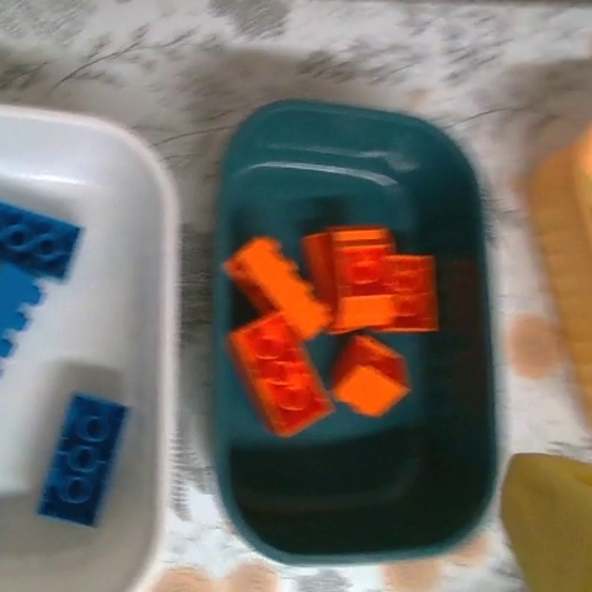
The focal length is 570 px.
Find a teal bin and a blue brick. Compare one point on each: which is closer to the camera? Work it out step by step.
Teal bin: pixel (356, 489), depth ≈ 35.3 cm
Blue brick: pixel (85, 460), depth ≈ 30.2 cm
Depths: 30.2 < 35.3
Answer: blue brick
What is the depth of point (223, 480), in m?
0.274
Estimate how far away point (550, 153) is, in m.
0.436
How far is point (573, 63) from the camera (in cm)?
45.7
